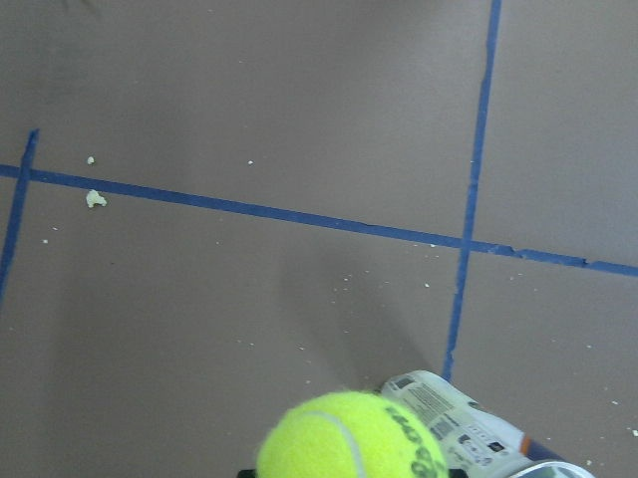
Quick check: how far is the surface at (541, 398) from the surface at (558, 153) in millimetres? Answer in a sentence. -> Measured in 3D, the distance from the surface at (541, 398) to the surface at (558, 153) is 240 millimeters.
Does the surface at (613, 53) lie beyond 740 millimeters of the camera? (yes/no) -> no
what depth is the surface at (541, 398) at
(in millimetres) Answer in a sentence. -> The range from the camera to the surface at (541, 398) is 447 millimeters.
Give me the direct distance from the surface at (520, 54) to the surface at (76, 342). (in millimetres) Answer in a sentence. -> The real-world distance between the surface at (520, 54) and the surface at (76, 342) is approximately 489 millimeters.
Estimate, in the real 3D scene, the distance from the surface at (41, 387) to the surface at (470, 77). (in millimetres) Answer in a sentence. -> The estimated distance from the surface at (470, 77) to the surface at (41, 387) is 476 millimeters.
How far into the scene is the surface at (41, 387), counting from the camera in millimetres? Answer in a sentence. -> The camera is separated from the surface at (41, 387) by 390 millimeters.
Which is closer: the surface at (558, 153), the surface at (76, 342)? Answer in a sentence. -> Between the surface at (558, 153) and the surface at (76, 342), the one that comes first in depth is the surface at (76, 342).
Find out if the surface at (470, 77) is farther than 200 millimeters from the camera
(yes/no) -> yes
